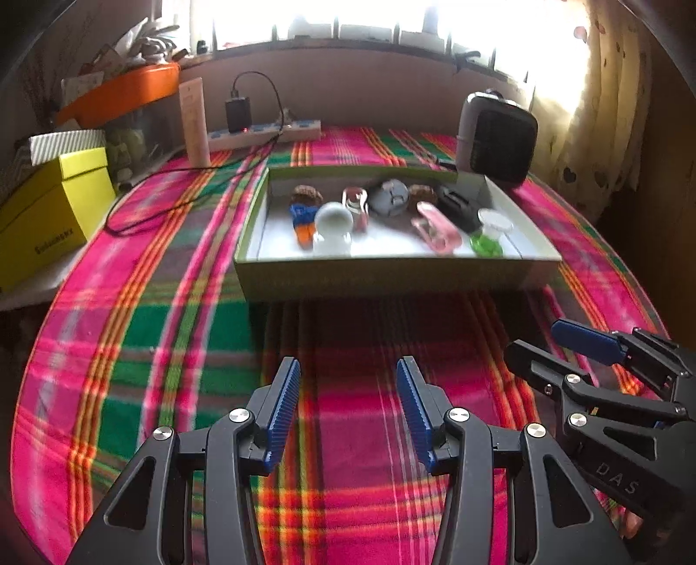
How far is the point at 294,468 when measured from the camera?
106 mm

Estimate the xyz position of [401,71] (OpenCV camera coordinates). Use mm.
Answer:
(124, -521, 455)

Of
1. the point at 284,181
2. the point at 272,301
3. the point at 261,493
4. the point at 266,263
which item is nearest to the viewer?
the point at 261,493

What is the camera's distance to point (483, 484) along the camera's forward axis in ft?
0.150

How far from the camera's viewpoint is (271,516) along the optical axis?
0.288 ft

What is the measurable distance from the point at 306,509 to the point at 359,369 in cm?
8.0

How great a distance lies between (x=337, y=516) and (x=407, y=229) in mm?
219

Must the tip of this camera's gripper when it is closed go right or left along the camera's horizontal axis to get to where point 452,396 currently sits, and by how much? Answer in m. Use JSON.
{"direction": "right", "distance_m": 0.058}

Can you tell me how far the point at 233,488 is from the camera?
0.046 metres

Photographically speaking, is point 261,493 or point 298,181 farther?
point 298,181

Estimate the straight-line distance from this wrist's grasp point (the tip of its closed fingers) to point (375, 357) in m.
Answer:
0.024

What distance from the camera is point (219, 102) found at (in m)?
0.444

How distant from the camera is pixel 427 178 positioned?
0.257 m

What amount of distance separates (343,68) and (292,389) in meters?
0.644

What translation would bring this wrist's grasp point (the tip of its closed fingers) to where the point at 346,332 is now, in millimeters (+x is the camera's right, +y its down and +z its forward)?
(-1, -13, 29)

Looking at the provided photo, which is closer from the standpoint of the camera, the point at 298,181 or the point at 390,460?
the point at 390,460

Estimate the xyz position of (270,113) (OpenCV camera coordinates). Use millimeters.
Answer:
(-177, -417, 494)

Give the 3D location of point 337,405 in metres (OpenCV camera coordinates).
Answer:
(-0.005, 0.056, 0.129)

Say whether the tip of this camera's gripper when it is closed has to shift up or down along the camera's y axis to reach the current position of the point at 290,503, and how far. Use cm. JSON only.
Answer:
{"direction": "down", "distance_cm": 6.1}

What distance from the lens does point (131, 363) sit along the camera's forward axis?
13.1 centimetres

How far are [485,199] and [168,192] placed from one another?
40.4cm

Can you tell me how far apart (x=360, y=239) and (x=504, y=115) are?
0.902 feet

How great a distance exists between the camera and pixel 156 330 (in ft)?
0.492

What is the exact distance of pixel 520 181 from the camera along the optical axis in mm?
309

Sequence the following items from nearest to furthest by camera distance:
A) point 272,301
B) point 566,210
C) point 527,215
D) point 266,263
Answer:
point 266,263
point 272,301
point 527,215
point 566,210

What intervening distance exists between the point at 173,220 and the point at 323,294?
0.207 metres

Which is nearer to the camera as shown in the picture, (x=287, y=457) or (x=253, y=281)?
(x=287, y=457)
